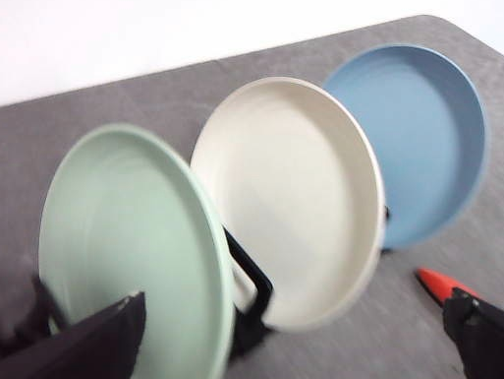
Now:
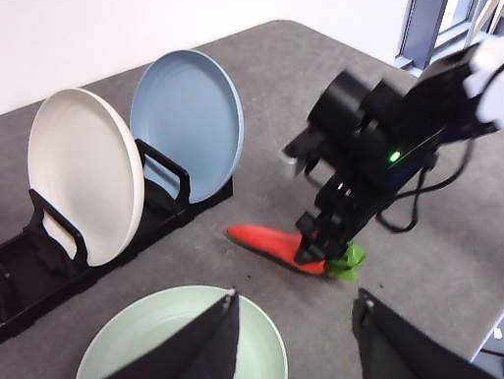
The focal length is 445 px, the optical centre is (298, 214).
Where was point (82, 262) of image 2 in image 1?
[256, 320]
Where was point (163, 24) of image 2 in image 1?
[315, 2]
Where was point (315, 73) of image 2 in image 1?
[482, 88]
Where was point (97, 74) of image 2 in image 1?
[233, 51]
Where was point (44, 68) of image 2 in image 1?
[182, 35]
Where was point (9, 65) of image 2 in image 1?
[146, 25]
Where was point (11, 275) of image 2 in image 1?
hidden
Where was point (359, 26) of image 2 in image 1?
[493, 35]
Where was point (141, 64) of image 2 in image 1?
[279, 46]
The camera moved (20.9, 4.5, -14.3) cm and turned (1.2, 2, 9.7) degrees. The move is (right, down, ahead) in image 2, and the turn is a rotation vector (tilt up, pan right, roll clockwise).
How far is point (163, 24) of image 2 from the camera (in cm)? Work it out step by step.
Match in image 1: (315, 2)
Lens distortion: small
Corrected for the turn = (315, 2) rotated by (-1.2, -2, -9.7) degrees = (265, 15)
Shift in x = 265 - 163 = 102 px
Pixels from centre = 265 - 298 = -33 px
Depth = (focal length · move right - pixels from centre · move ahead) / shift = (445 · 20.9 - (-33) · (-14.3)) / 102 = (9300.5 - 471.9) / 102 = 8828.6 / 102 = 86.6 cm
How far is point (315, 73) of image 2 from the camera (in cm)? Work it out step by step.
Match in image 1: (482, 88)
Lens distortion: small
Corrected for the turn = (482, 88) rotated by (-1.2, -2, -9.7) degrees = (441, 72)
Shift in x = 441 - 315 = 126 px
Pixels from centre = 441 - 298 = 143 px
Depth = (focal length · move right - pixels from centre · move ahead) / shift = (445 · 20.9 - 143 · (-14.3)) / 126 = (9300.5 - (-2044.9)) / 126 = 11345.4 / 126 = 90.0 cm
